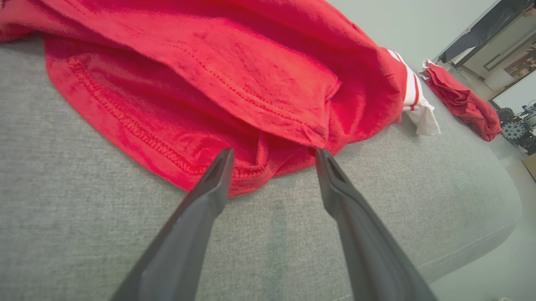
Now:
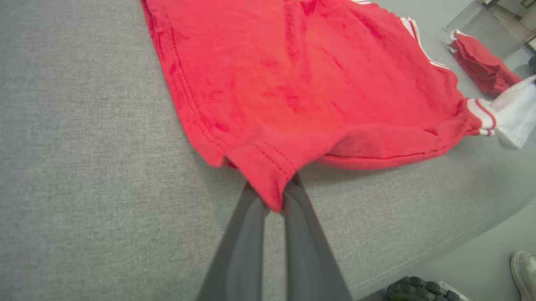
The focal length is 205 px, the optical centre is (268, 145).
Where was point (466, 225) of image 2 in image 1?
[448, 244]
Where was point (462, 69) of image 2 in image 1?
[434, 94]
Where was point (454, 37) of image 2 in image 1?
[426, 66]
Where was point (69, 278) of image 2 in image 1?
out of view
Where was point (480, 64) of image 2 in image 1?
[451, 89]
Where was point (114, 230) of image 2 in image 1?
out of view
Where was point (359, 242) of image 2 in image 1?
[317, 244]
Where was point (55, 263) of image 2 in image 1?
out of view
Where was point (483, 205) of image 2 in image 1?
[465, 224]
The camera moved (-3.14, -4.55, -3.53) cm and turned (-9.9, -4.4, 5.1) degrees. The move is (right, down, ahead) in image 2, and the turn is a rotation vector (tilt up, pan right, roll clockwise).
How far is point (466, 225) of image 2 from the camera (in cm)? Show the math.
In image 1: (448, 244)
Lens distortion: too large to triangulate
Depth ≈ 22.7 cm
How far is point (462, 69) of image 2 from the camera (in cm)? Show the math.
In image 1: (434, 94)
Lens distortion: too large to triangulate
Depth ≈ 37.6 cm
